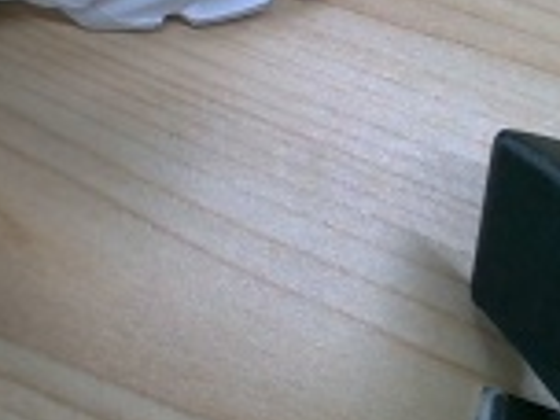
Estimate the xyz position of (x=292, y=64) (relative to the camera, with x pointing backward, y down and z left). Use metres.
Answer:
(-0.124, -0.022, -0.002)

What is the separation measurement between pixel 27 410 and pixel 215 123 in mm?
48

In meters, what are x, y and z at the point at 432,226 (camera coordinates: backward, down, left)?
(-0.118, 0.002, -0.020)

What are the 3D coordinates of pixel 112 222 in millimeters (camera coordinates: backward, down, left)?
(-110, 2, 23)

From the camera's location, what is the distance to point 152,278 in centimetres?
10.9

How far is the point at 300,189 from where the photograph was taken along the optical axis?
11.7cm

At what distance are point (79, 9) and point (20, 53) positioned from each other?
1.2 centimetres

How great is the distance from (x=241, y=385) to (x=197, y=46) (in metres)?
0.05

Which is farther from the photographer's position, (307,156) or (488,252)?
(307,156)

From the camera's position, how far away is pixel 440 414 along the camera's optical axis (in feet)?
0.36

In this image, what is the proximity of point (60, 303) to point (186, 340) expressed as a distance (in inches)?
0.68

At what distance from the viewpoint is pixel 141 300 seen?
10.8cm

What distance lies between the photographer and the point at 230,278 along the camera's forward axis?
11.1 cm

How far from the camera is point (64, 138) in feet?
0.37

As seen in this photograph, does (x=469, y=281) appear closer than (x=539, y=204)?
No

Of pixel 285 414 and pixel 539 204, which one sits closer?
pixel 539 204

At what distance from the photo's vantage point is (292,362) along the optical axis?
0.11 metres

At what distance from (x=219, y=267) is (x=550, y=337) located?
0.04m

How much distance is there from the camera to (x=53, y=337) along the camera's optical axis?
0.10 m

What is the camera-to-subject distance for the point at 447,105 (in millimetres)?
126
